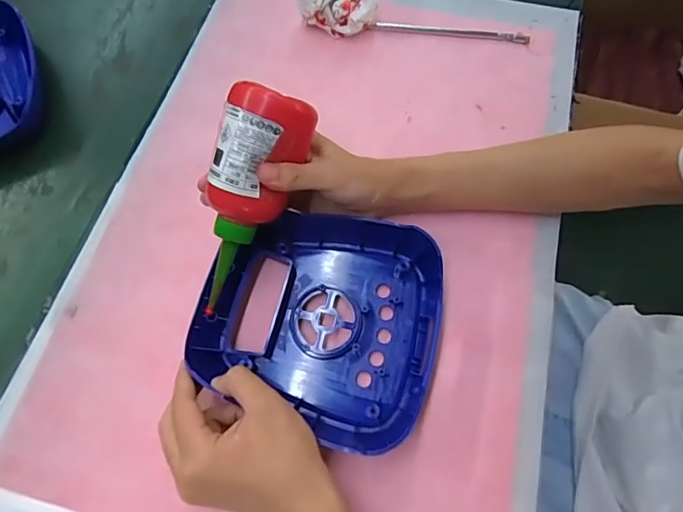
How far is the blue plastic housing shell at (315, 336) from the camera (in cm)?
38.8
